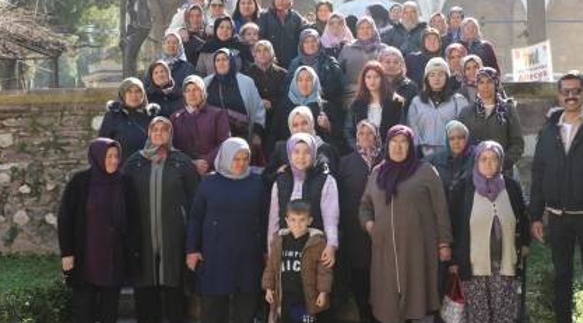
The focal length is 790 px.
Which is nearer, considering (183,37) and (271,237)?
(271,237)

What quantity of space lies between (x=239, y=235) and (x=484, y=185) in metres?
1.68

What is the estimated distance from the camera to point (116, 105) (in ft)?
21.1

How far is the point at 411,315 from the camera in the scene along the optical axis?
518 centimetres

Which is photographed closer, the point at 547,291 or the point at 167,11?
the point at 547,291

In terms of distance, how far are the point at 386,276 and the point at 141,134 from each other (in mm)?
2371

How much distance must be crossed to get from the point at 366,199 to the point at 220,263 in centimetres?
109

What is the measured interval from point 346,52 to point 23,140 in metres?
4.06

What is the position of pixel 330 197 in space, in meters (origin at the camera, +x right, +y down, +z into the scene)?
(0.27, 0.25, 5.36)

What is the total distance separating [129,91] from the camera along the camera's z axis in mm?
6314

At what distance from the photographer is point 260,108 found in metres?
6.85

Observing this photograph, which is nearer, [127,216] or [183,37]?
[127,216]

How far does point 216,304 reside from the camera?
5536 millimetres

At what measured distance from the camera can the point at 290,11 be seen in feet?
26.5

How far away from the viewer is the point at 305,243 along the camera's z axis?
522 centimetres

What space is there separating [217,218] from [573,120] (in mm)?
2452

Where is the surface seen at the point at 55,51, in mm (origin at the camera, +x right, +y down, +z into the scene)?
(-3080, -1447, 10535)

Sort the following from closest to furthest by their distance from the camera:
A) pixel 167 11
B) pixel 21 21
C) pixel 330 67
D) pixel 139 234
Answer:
pixel 139 234 < pixel 330 67 < pixel 21 21 < pixel 167 11

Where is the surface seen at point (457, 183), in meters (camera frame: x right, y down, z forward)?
(1.13, 0.15, 5.29)

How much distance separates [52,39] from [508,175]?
687 centimetres

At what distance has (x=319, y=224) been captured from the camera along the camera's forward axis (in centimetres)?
539

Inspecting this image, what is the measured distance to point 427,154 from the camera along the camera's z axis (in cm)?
612

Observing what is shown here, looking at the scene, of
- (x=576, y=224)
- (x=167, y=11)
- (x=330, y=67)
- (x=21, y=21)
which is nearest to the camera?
(x=576, y=224)
